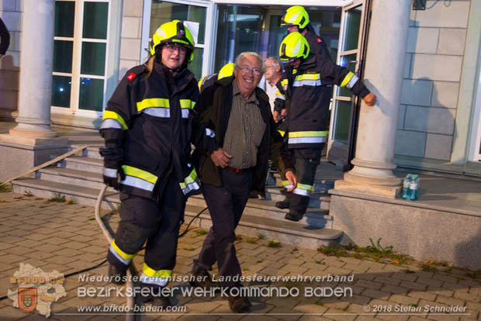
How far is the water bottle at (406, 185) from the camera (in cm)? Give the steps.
Endpoints: (408, 173), (404, 200)
True size ≈ 28.1 cm
Size in the image = √((408 − 404)² + (200 − 173)²) = 27 px
Focal length ≈ 530 px
Depth = focal length × true size ÷ size in the image = 530 × 28.1 ÷ 27 = 551.6 cm
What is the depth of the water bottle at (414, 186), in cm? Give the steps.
Endpoints: (416, 174), (412, 200)
True size ≈ 27.8 cm
Size in the image = √((416 − 412)² + (200 − 174)²) = 26 px
Depth = focal length × true size ÷ size in the image = 530 × 27.8 ÷ 26 = 566.7 cm
